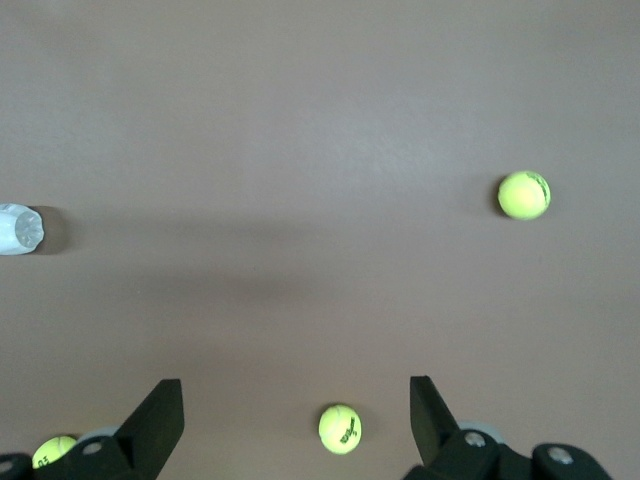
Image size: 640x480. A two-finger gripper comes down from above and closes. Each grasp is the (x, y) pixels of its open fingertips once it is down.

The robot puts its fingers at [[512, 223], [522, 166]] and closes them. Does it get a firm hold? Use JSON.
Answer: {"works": true}

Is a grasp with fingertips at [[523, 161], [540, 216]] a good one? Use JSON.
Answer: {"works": true}

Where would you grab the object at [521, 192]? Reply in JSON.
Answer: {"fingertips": [[513, 224], [523, 165]]}

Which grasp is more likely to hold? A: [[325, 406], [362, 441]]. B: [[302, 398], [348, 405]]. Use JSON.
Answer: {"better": "A", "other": "misses"}

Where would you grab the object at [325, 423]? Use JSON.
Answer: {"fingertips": [[313, 428], [366, 424]]}

